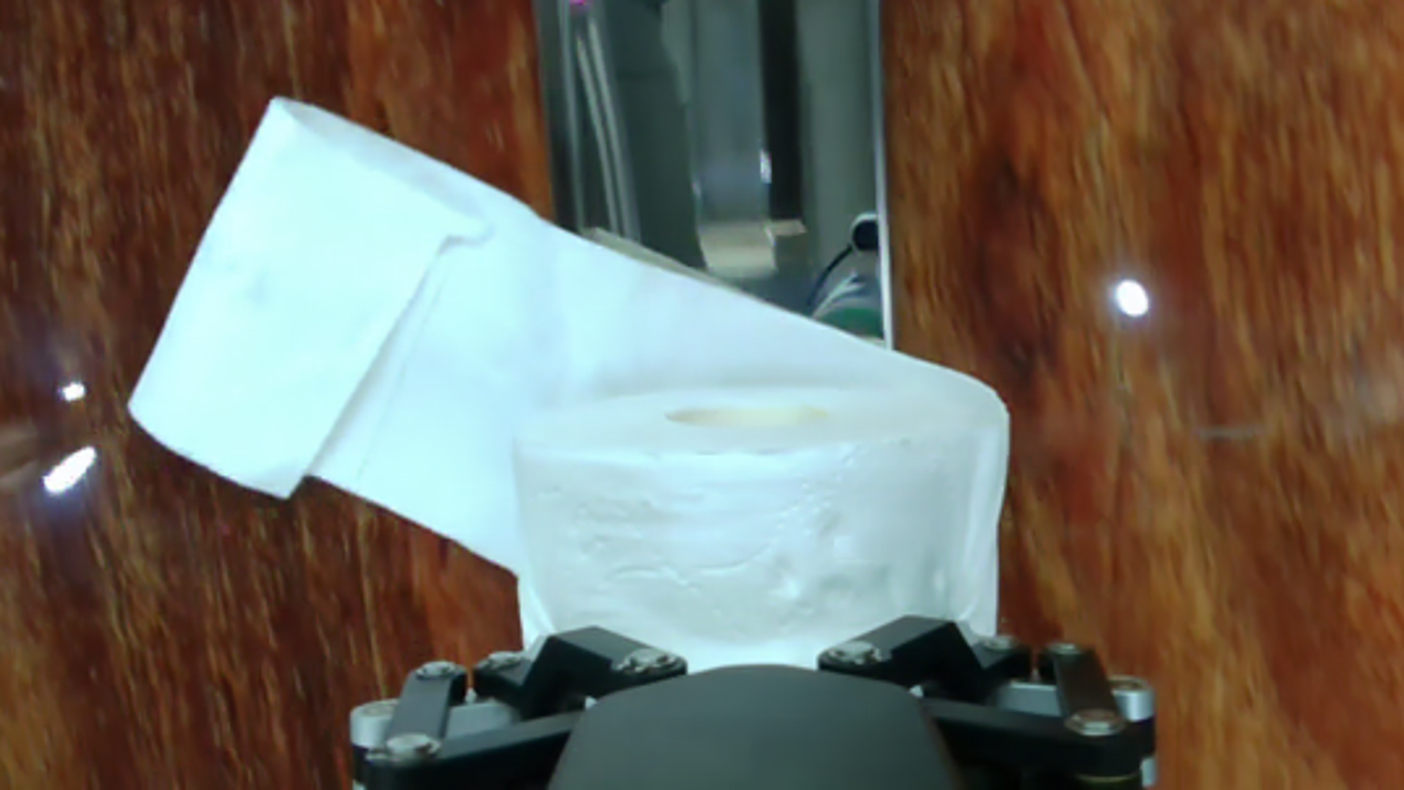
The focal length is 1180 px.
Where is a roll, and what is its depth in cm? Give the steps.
Pixel: (754, 519)
Endpoints: (525, 536), (996, 519)
Size in pixels = √((996 − 525)² + (536 − 519)²) = 471 px
True size ≈ 9.3 cm
Distance = focal length × true size / size in pixels = 1180 × 9.3 / 471 = 23.3 cm
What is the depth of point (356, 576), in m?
0.378
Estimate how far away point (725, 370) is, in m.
0.327
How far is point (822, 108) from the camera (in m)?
0.364
